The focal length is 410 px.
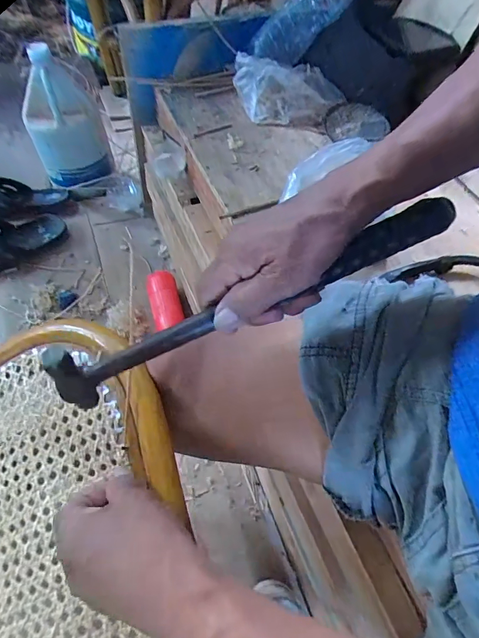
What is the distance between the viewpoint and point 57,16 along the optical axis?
69.31 inches

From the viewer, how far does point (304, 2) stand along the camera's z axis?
25.54 inches

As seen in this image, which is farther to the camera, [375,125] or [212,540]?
[375,125]

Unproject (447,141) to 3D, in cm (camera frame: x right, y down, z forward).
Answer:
(13.2, -11.2, 25.8)

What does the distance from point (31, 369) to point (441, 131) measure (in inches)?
15.13

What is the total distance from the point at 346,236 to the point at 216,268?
84 mm

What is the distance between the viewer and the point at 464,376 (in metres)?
0.28

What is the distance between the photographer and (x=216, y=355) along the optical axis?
1.113 feet

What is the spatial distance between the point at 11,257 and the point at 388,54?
75.0cm

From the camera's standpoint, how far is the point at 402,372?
298 mm

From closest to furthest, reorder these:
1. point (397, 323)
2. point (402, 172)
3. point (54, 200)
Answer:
point (402, 172), point (397, 323), point (54, 200)

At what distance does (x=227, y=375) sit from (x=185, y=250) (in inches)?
16.52

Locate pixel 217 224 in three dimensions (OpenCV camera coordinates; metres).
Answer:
(-0.032, -0.136, 0.586)

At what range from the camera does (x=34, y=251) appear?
0.81 m

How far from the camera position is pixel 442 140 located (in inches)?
10.07

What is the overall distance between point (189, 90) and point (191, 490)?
0.64 meters

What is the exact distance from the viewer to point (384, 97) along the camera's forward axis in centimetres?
65.4

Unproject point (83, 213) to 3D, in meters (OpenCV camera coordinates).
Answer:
(-0.344, -0.232, 0.897)

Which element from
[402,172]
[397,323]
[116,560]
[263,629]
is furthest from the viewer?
[397,323]

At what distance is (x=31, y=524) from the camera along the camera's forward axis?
1.085 feet

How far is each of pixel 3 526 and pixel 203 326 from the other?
0.25 meters

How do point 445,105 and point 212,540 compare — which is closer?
point 445,105
